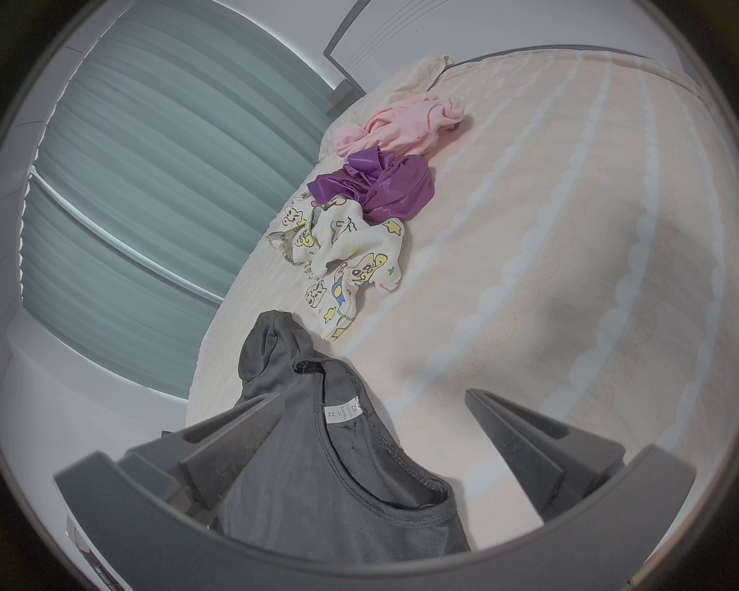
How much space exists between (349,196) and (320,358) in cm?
21.0

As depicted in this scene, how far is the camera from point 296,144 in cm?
114.0

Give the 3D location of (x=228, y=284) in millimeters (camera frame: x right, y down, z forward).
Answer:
(-1127, -90, 1405)

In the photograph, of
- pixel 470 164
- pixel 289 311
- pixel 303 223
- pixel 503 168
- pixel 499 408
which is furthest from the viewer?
pixel 289 311

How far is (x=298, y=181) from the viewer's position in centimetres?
127.6

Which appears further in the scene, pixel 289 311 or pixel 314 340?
pixel 289 311

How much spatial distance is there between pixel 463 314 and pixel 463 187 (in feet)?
0.497

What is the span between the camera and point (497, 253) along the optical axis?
0.461ft

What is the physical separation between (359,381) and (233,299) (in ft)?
2.996

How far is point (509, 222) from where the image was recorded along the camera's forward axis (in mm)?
142

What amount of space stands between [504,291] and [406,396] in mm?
107

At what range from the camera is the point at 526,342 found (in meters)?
0.104

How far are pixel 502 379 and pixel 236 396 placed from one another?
478 millimetres

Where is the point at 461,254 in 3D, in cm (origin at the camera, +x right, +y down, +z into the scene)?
(8.1, -3.6, 16.3)

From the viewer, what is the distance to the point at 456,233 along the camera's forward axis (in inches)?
6.94

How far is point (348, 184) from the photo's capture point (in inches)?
9.79

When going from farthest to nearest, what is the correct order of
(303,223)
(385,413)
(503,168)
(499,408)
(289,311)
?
(289,311), (303,223), (503,168), (385,413), (499,408)

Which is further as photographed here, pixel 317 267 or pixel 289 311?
pixel 289 311

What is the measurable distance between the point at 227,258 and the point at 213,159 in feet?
2.350

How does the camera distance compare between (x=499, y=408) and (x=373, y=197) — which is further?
(x=373, y=197)

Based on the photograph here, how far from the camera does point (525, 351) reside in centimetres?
10.2

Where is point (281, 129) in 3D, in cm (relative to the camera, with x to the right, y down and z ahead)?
(-58.9, -112.1, 103.8)

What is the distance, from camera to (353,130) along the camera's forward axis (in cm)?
26.2
